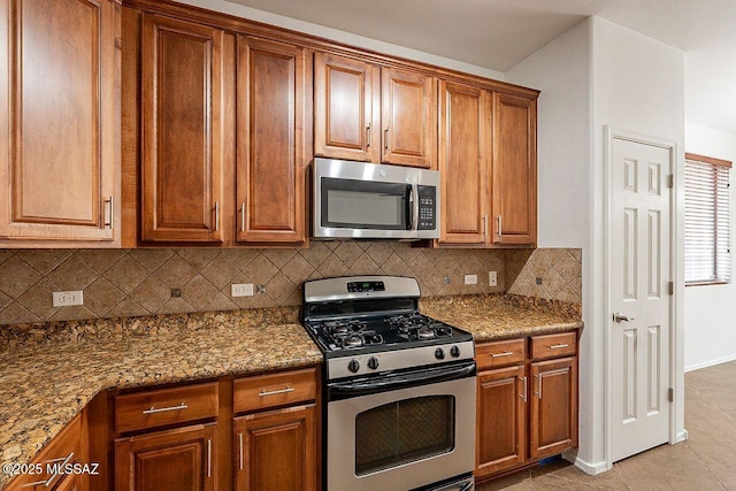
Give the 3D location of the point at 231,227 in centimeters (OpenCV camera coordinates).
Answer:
(-69, -9, 186)

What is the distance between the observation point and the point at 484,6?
2186mm

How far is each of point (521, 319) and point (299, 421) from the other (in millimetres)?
1568

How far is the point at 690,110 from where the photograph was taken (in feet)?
12.5

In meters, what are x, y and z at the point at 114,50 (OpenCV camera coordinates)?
(-1.09, -0.84, 1.58)

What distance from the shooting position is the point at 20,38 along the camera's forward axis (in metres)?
1.26

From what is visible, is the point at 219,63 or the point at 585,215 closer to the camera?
the point at 219,63

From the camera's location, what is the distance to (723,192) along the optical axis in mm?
4320

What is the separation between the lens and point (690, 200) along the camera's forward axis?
407 cm

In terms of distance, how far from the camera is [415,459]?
72.5 inches

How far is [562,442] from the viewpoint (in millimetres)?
2299

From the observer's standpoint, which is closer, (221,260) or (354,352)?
(354,352)

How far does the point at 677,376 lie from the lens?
2607mm

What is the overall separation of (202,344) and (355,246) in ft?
3.63

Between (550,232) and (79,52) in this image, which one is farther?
(550,232)

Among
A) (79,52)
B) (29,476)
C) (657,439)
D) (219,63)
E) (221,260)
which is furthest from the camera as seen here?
(657,439)

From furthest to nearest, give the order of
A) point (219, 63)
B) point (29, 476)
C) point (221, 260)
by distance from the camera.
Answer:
point (221, 260), point (219, 63), point (29, 476)

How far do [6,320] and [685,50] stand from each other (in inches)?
175

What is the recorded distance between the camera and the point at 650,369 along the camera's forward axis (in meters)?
2.50

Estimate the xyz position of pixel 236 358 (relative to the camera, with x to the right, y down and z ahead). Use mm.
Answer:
(-561, 480, 1563)

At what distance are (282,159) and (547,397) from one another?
212cm

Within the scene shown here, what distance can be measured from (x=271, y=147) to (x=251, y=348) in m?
1.02

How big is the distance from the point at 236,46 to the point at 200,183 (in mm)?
721
